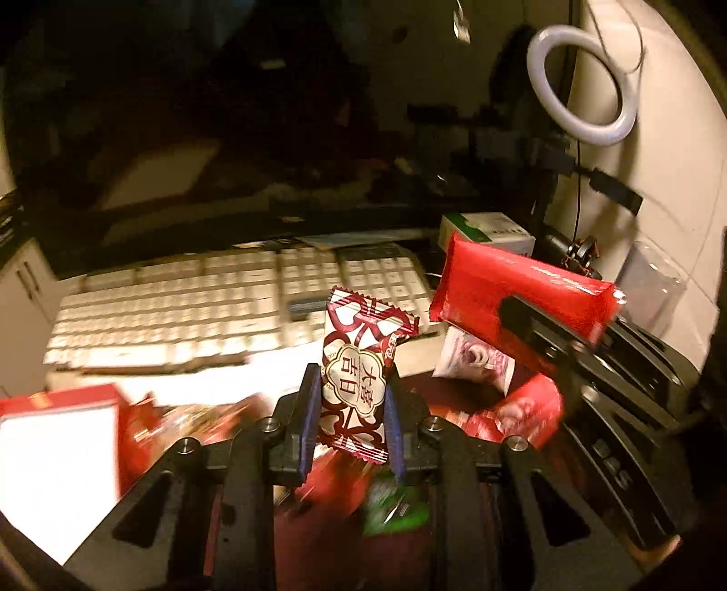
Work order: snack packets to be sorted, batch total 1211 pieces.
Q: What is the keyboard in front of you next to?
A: The keyboard is next to the large dark screen, just in front of it.
Q: what depth is the surface at x=287, y=458 at
Use centimetres.
A: About 6.8 centimeters.
Q: Tell me how far into the scene the surface at x=274, y=85 sits, measured from the camera. Use centimetres.
A: About 18.1 centimeters.
Q: Assess if the red-and-white patterned candy packet at x=359, y=364 is at a larger distance from the camera than the red packet at x=527, y=409. Write 1 for yes and 0 for no.
A: 0
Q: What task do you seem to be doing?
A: I seem to be picking up and sorting small wrapped snacks.
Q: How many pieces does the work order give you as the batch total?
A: 1211 pieces
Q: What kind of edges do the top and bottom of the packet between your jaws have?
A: Zigzag, serrated edges
